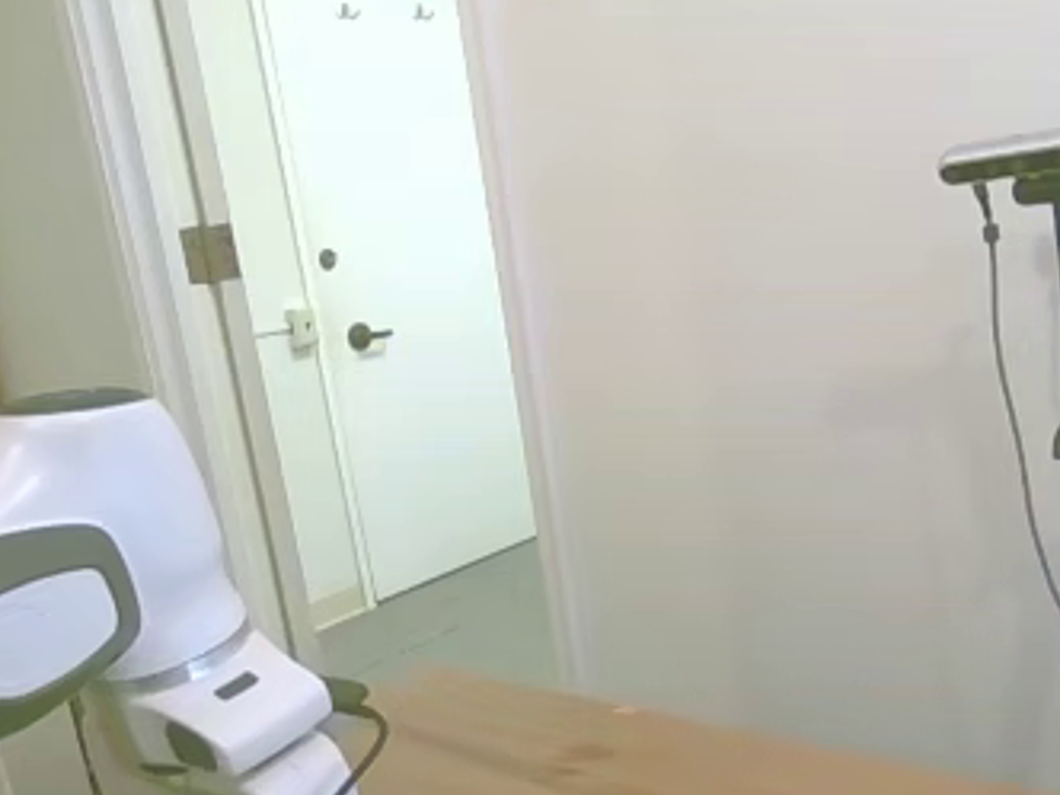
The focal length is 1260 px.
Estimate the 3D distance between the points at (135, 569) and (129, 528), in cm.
2.0
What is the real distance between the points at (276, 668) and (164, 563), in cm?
7.6
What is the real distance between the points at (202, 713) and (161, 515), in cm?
9.5
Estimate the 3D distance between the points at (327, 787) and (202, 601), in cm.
10.8
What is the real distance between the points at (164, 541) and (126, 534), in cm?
1.8
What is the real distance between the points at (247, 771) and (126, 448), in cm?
15.9
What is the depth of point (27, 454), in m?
0.554
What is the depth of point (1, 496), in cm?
54.2
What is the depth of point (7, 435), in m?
0.560
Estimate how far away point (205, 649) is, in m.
0.614
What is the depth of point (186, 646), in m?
0.603
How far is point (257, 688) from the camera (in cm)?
60.8
